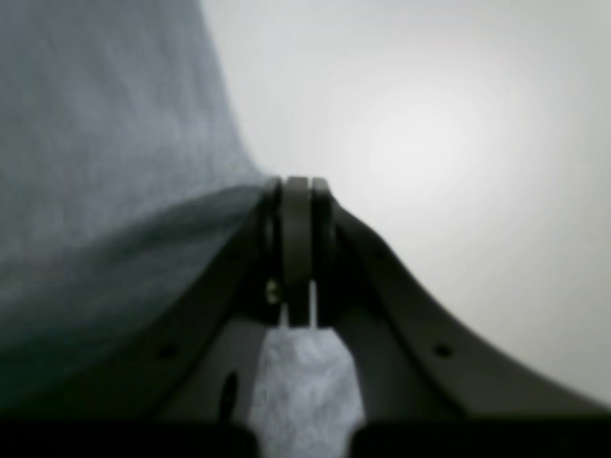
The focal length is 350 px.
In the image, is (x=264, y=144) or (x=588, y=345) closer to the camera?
(x=264, y=144)

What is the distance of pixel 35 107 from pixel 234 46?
69 millimetres

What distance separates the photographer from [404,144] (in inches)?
6.07

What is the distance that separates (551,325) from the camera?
18.4cm

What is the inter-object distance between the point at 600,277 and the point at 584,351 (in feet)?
0.141

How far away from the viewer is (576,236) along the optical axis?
0.183m

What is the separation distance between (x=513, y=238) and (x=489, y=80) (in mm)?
78

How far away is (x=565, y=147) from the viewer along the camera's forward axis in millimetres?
177

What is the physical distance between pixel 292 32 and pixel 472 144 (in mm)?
96

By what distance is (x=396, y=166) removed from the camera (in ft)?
0.505

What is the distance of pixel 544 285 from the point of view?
0.591ft

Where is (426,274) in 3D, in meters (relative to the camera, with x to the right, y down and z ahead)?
(0.056, 0.021, 0.163)

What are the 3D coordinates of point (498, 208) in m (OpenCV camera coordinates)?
(0.095, -0.010, 0.169)

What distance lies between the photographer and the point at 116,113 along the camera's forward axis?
120 millimetres

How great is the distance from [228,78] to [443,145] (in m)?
0.098

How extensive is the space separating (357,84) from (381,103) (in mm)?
13

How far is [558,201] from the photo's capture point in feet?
0.585

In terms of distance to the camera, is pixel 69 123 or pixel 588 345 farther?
pixel 588 345

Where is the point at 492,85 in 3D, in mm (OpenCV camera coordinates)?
(89, -68, 165)

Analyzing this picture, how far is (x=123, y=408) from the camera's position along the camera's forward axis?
47mm

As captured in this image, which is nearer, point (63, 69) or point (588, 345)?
point (63, 69)
